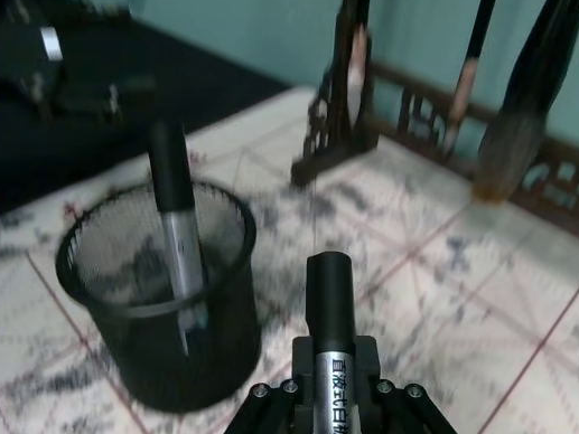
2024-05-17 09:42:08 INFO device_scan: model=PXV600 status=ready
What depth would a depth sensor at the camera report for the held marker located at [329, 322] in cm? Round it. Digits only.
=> 16
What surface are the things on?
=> They are on a whitish surface with dark grey patches and red lines.
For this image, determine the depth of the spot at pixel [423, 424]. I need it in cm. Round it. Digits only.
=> 13
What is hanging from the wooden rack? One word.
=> Brushes
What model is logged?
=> The logged model is PXV600.
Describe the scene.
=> A gripper holds a silver marker with a black cap above a pale, patterned surface with red lines. To the left, a similar marker stands in a black mesh cup. Brushes hang from a dark carved wooden rack in the background, in front of a blue-green wall.
